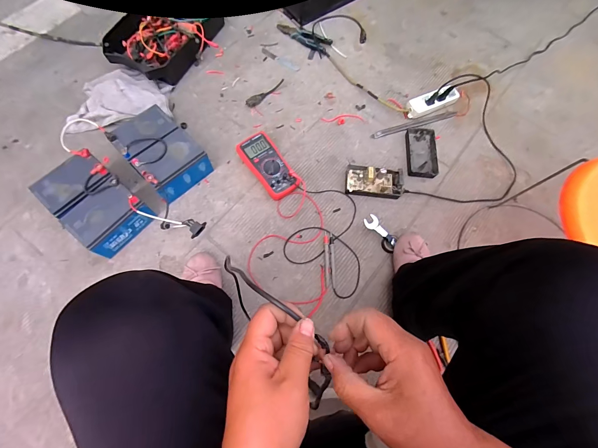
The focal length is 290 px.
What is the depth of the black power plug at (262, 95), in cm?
89.9
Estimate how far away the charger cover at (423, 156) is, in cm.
84.2
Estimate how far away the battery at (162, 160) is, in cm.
75.9
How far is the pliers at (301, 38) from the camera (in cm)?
98.8
